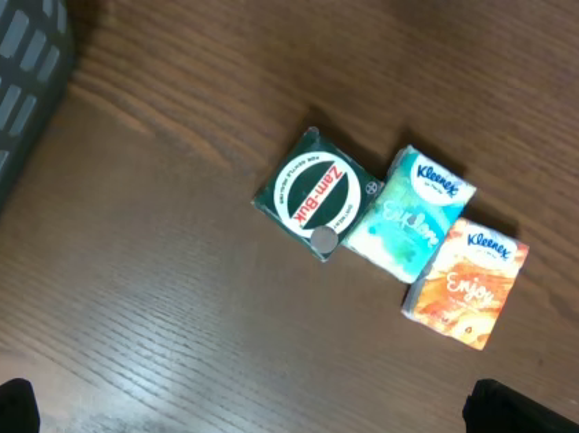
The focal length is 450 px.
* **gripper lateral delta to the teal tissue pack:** 9.5 centimeters right
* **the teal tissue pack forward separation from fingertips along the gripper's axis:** 18.5 centimeters
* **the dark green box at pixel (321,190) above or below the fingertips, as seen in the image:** above
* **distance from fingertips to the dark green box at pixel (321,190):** 20.8 centimeters
